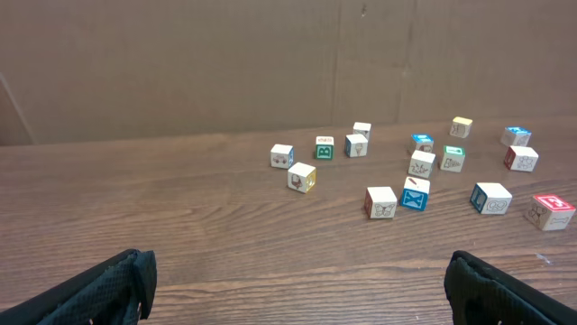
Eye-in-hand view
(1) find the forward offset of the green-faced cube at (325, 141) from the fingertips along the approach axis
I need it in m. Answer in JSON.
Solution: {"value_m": 0.392}
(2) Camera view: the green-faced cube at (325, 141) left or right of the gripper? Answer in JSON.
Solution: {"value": "right"}
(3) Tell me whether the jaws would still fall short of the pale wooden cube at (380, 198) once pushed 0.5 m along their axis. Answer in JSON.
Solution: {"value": false}
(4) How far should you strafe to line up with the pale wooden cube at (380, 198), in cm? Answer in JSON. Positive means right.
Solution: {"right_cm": 11.0}
